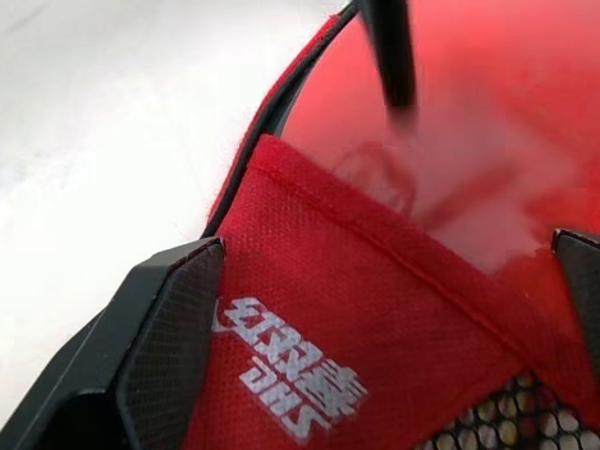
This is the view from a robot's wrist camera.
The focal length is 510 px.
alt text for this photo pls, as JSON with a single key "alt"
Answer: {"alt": "Close-up of a red fabric case with white DHS lettering and a shiny red object inside, black gripper parts around it"}
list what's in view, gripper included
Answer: red fabric case, shiny red object, black gripper parts, white surface
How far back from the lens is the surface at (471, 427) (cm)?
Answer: 8.5 cm
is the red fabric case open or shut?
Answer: open
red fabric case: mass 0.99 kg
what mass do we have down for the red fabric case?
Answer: The red fabric case is listed at 0.99 kg.
